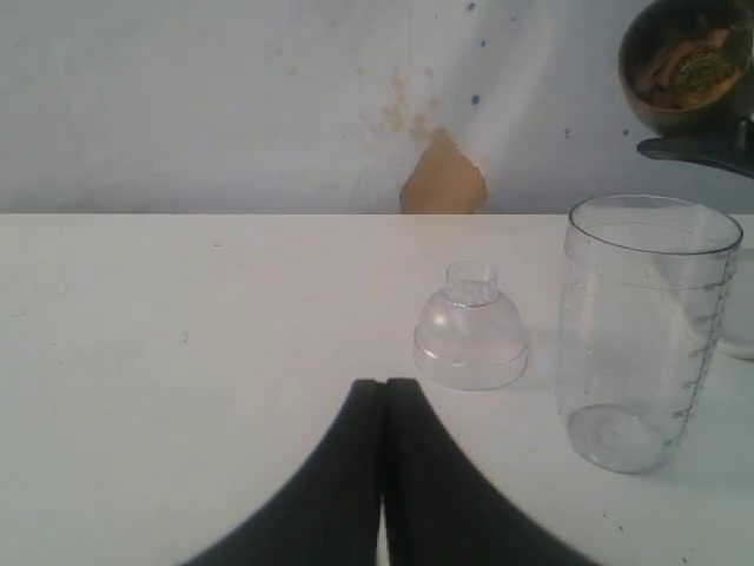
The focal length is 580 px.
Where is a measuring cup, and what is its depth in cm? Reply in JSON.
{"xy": [650, 260], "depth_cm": 23.6}
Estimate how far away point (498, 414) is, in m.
0.331
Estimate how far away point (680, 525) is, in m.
0.263
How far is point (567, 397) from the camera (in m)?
0.299
